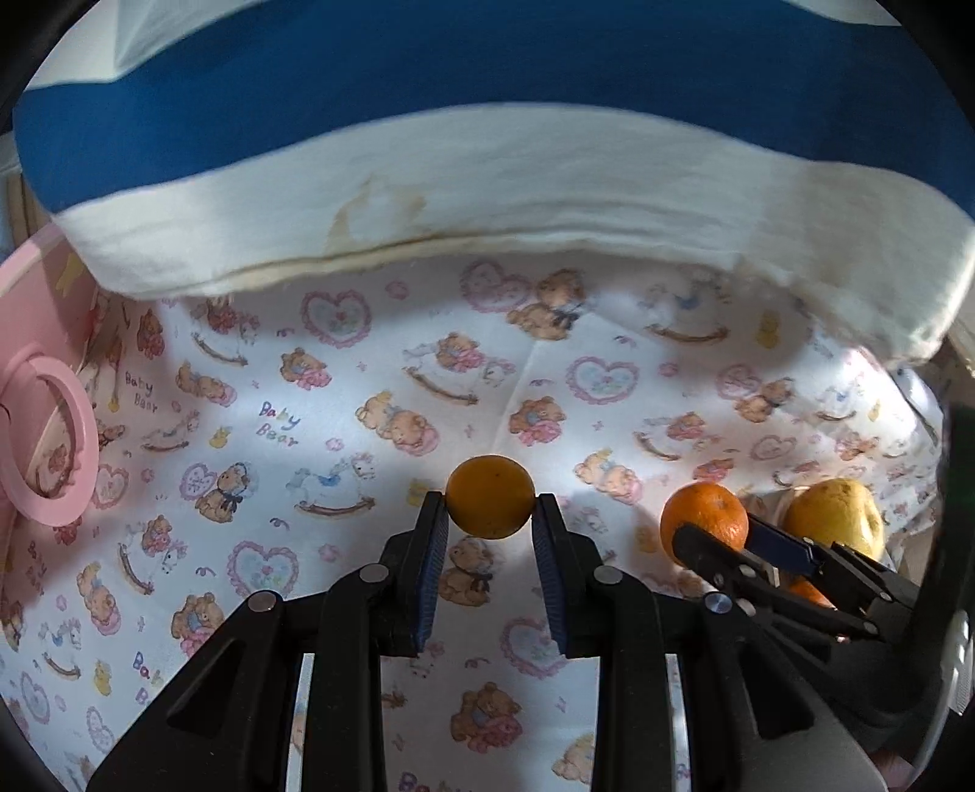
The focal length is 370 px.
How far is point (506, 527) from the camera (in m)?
0.112
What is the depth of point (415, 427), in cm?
20.9
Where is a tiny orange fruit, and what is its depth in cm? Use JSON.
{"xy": [705, 504], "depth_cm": 15.9}
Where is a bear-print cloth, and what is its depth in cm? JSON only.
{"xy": [279, 430], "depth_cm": 19.4}
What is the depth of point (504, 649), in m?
0.142
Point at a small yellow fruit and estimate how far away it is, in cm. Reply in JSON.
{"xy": [489, 493], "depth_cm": 11.0}
